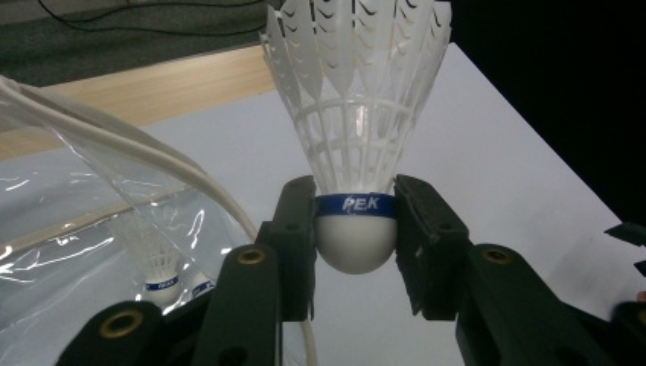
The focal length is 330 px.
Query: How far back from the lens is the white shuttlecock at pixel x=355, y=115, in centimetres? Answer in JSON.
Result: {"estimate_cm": 9.0}
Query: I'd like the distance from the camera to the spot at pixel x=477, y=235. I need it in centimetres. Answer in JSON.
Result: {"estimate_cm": 41.8}
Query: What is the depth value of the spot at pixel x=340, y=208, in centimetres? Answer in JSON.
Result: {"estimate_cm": 9.1}
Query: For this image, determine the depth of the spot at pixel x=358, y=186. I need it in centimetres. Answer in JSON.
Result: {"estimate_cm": 9.3}
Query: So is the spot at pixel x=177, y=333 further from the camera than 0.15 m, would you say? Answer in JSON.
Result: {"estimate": false}
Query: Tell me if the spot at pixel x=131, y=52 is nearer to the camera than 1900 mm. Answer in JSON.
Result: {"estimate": true}
